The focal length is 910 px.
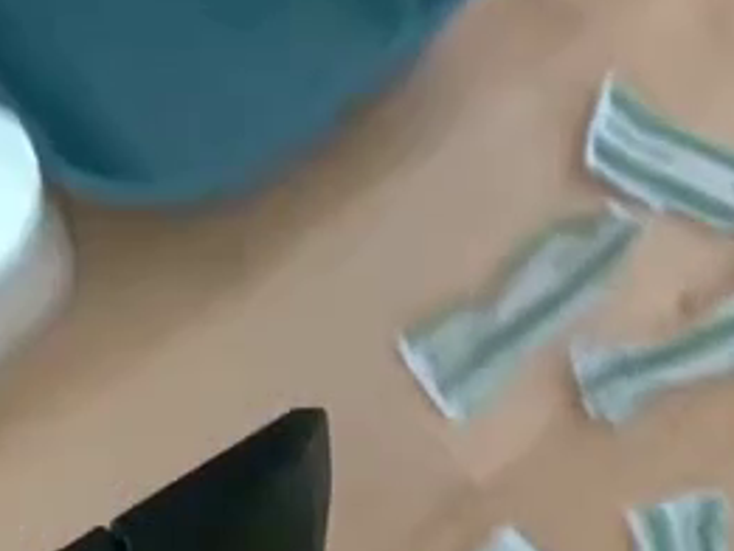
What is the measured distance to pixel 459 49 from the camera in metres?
0.296

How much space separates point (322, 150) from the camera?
11.20 inches

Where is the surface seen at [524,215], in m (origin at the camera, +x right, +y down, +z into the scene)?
(0.051, -0.019, 0.287)

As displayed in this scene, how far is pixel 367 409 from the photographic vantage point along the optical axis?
10.69 inches

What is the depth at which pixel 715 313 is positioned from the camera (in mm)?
287

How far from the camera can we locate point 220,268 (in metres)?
0.275

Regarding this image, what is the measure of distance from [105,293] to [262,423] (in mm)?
58

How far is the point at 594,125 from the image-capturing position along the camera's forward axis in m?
0.294

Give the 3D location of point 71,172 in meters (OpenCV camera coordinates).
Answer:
(-0.062, -0.022, 0.202)

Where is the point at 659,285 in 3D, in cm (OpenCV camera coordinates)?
(9.5, 0.3, 28.7)

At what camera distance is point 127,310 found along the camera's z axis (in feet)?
0.887

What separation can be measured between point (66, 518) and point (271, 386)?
0.213ft

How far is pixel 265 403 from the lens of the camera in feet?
0.884

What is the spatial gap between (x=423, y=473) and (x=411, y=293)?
0.054 m

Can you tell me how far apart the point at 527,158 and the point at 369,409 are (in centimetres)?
9.4

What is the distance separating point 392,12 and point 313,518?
0.750 feet

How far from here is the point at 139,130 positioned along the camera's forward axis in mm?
278

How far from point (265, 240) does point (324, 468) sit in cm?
17.9
